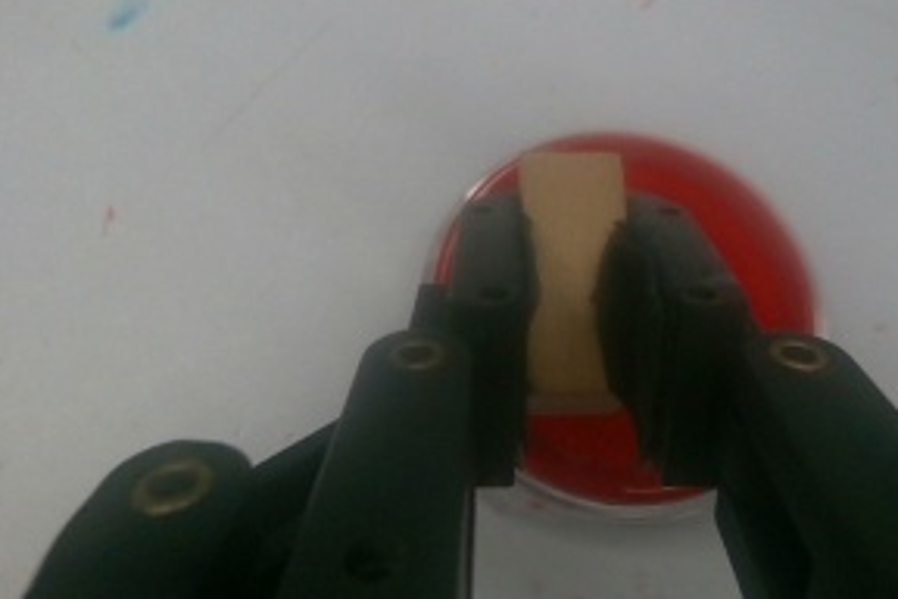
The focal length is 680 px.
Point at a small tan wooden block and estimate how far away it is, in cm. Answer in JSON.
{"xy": [572, 182], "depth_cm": 9.9}
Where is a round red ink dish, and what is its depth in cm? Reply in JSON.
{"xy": [584, 472], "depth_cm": 11.8}
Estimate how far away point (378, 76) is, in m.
0.17
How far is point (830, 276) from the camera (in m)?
0.15
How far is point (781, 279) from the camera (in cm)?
13.5
